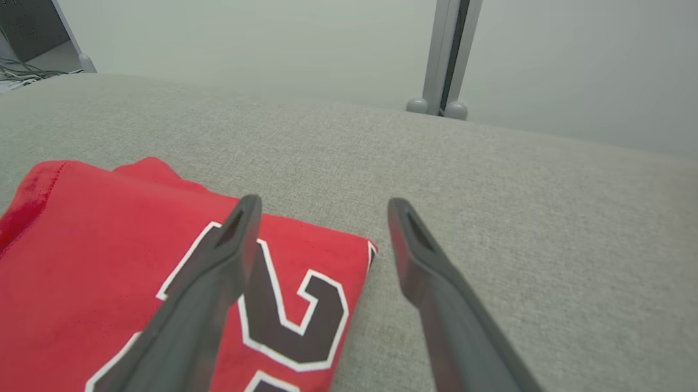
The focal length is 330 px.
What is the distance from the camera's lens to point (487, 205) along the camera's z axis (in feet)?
0.74

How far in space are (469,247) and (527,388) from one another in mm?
146

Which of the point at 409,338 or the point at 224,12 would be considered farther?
the point at 224,12

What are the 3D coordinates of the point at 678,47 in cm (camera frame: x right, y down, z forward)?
(45.5, -20.5, 44.5)

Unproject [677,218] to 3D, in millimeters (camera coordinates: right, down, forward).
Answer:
(223, 15, 224)

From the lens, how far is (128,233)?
0.510 feet

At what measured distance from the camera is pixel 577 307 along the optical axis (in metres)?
0.17

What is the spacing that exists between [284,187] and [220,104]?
0.612ft

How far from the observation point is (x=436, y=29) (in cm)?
53.3

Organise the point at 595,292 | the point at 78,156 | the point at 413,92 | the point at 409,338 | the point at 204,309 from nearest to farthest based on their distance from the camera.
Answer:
the point at 204,309 → the point at 409,338 → the point at 595,292 → the point at 78,156 → the point at 413,92

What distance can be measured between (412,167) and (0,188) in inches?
13.14

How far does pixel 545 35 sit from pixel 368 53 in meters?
0.28

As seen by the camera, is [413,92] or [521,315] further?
[413,92]

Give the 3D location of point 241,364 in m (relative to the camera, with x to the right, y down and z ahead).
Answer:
(-0.040, 0.063, 0.120)

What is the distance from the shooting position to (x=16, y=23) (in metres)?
1.45

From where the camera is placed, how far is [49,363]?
0.381 feet

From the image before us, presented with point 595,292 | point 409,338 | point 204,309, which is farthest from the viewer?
point 595,292

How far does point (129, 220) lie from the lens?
0.16 metres

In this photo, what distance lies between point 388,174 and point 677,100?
53.0 cm

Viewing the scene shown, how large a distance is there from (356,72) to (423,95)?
0.441 ft

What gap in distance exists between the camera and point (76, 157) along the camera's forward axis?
266 mm

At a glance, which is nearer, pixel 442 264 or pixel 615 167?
pixel 442 264

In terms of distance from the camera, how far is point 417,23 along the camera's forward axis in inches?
21.05
